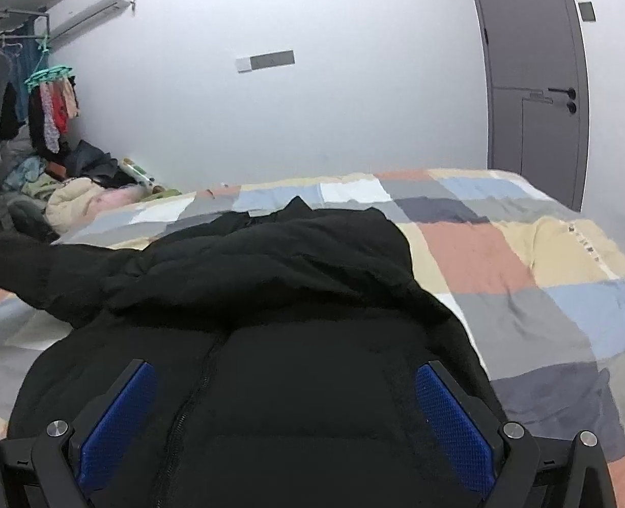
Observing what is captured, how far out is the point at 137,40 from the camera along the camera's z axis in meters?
1.453

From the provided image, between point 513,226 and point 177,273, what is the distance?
2.129 feet

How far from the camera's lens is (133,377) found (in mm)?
90

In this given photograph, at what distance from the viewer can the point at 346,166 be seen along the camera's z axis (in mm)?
1918

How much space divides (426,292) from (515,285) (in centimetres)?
21.3

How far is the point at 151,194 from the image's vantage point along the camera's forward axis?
6.107 feet

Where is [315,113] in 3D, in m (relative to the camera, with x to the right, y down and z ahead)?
(0.031, -0.851, 1.766)

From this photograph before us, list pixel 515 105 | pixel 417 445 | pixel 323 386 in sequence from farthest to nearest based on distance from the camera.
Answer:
pixel 515 105 > pixel 323 386 > pixel 417 445

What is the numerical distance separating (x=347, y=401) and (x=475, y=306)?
256mm

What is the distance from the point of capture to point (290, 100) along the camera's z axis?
172.6 cm

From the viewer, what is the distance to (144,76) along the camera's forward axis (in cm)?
158.2

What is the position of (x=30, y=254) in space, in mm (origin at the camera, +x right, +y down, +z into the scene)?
(-499, -9, 389)

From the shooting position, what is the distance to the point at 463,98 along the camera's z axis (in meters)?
1.668

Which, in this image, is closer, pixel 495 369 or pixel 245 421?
pixel 245 421

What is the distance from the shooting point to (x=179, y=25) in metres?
1.443

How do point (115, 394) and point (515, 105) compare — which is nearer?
point (115, 394)

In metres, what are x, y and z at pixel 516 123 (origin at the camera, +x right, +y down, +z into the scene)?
(1.195, -0.763, 1.413)

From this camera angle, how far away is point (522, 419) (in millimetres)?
225

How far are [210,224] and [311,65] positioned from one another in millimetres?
1469

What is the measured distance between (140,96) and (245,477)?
2.185 metres

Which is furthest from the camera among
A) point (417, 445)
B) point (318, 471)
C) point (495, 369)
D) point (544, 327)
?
point (544, 327)

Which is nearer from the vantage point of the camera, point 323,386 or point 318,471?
point 318,471

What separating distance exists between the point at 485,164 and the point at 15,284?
2.387m
